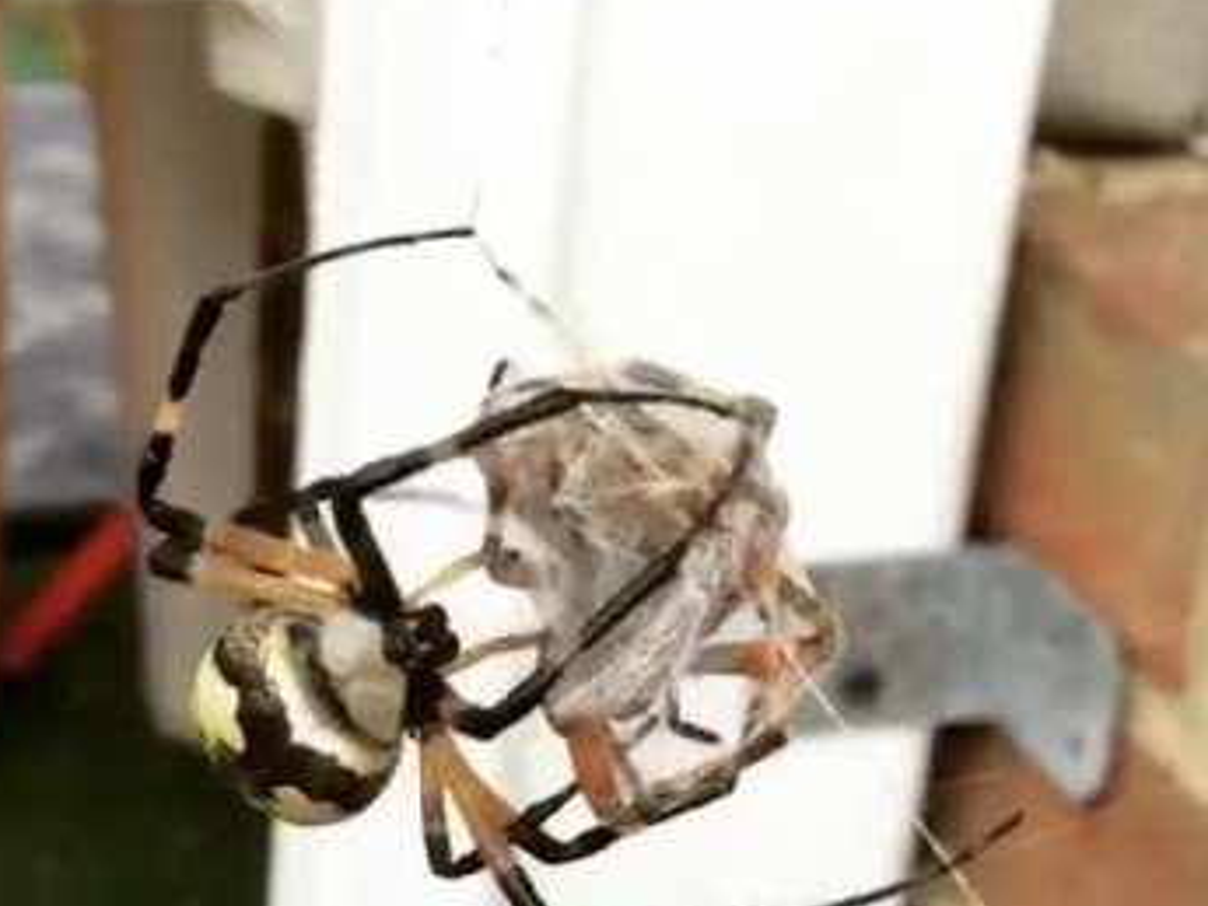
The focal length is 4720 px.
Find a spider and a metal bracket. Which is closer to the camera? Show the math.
Spider: at (404, 645), depth ≈ 39.7 cm
Metal bracket: at (978, 655), depth ≈ 58.4 cm
Depths: 39.7 < 58.4
Answer: spider
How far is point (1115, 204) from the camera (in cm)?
57.8
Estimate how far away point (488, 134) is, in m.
0.563
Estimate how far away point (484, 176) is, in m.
0.565
